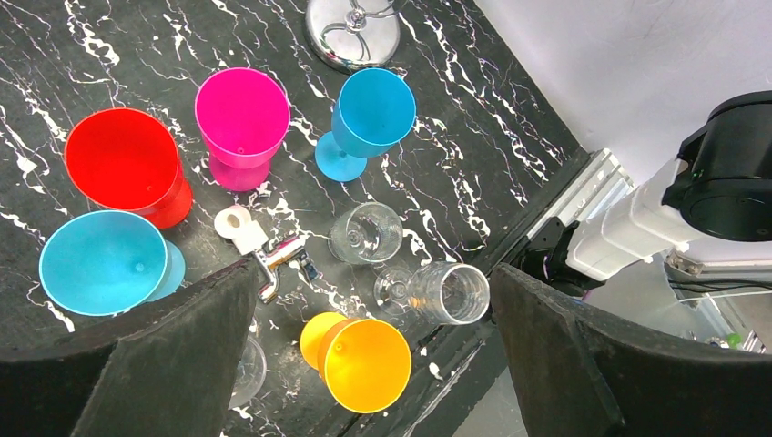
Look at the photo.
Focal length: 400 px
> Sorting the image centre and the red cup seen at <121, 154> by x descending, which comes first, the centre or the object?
The centre.
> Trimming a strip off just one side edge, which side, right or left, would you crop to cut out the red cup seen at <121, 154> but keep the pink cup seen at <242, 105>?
Left.
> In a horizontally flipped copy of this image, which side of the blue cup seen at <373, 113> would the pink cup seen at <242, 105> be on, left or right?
Right.
